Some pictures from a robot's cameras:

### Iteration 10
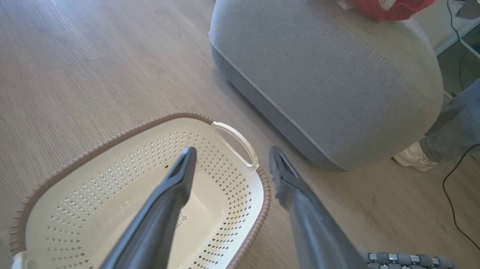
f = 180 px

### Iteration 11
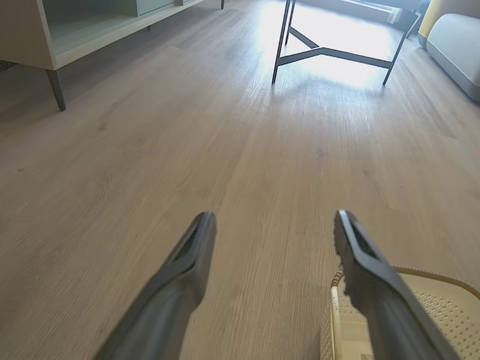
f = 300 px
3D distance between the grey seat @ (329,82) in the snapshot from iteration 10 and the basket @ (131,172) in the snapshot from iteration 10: 42.2cm.
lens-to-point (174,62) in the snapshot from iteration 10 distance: 60.0cm.
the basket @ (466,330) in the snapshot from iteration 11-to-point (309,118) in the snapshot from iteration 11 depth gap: 72.6cm.
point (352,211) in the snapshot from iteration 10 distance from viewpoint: 54.0cm.
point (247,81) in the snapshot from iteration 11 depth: 140.6cm.
